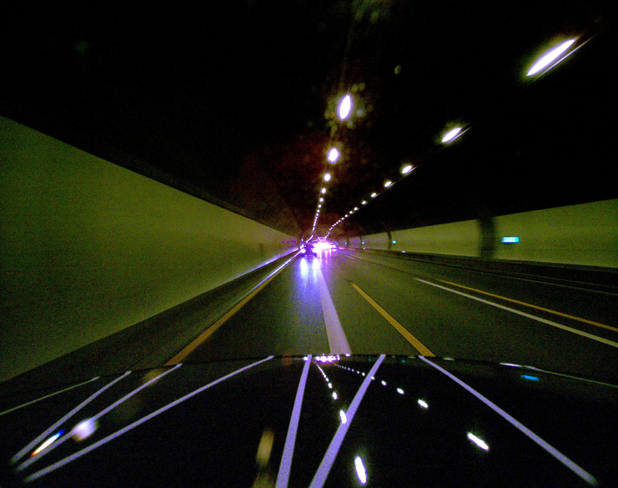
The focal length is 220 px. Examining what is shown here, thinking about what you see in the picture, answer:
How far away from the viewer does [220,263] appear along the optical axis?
8.60m

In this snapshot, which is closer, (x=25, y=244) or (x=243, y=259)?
(x=25, y=244)

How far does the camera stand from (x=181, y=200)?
595cm

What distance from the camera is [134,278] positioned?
14.6ft

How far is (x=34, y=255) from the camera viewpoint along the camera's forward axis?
2.91 meters

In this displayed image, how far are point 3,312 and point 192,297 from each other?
368 centimetres

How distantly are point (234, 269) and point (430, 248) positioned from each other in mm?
21584

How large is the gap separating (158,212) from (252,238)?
8.36 metres

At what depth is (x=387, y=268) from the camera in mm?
16015

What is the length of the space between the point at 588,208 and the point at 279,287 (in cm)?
1437

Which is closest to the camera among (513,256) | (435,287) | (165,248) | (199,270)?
(165,248)

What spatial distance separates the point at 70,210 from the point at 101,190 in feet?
2.04

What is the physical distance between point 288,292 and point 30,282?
5685mm

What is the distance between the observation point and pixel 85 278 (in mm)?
3522

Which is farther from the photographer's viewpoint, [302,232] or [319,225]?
[319,225]

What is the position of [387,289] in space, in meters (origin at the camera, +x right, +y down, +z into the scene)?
(3.05, 1.71, 8.55)

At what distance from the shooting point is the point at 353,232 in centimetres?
5904

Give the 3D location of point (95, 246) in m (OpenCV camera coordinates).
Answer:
(-3.68, 0.01, 3.72)

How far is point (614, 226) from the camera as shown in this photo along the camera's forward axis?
924 centimetres

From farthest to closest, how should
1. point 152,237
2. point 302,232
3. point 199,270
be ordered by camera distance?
1. point 302,232
2. point 199,270
3. point 152,237

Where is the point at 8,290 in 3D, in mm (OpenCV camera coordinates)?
(-3655, 531, 2634)

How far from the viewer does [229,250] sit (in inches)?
379

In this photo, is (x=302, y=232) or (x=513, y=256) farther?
(x=302, y=232)
